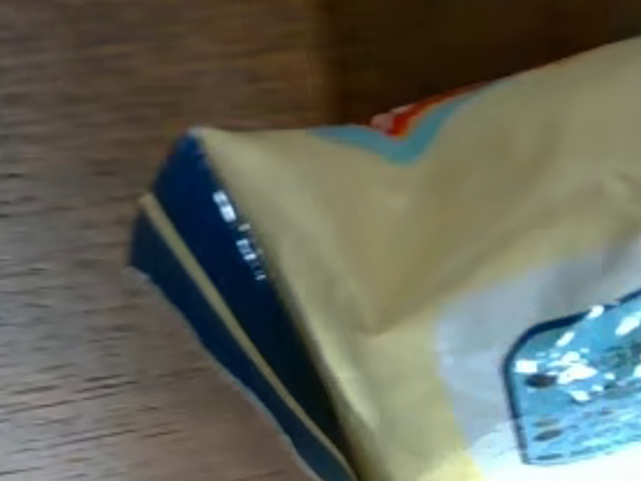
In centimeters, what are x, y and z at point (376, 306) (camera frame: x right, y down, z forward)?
(0.6, 0.7, 8.1)

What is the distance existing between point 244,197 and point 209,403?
33mm

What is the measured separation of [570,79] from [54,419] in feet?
0.237

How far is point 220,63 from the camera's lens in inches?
2.67

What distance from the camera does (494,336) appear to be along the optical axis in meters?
0.081

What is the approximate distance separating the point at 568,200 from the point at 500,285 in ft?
0.037

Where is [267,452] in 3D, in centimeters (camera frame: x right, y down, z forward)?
(-0.7, 3.0, 10.5)

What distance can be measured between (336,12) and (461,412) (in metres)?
0.047

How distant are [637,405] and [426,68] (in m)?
0.046

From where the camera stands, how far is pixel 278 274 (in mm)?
79

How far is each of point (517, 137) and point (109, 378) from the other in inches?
2.15

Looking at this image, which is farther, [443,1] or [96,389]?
[96,389]

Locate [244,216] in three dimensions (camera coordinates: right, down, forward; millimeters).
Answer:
(-7, -2, 77)

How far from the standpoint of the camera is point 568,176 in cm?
7.5

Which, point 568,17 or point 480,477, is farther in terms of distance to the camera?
point 480,477

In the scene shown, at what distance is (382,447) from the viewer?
0.087m

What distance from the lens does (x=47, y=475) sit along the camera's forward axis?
0.332 ft

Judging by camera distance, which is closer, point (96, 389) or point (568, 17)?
point (568, 17)

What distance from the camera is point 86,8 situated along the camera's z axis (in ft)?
0.207

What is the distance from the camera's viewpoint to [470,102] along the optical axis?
0.243ft

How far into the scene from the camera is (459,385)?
0.275 ft
